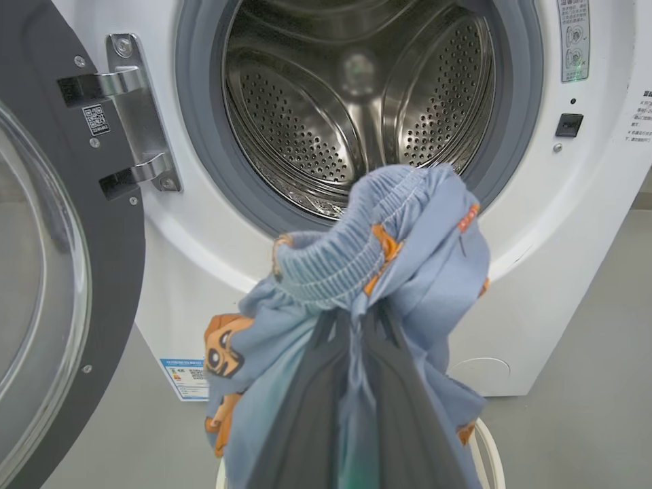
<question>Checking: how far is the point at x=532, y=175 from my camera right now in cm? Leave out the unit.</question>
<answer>30.4</answer>
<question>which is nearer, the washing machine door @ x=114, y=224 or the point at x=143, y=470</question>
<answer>washing machine door @ x=114, y=224</answer>
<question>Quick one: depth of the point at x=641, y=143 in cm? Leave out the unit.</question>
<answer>26.0</answer>
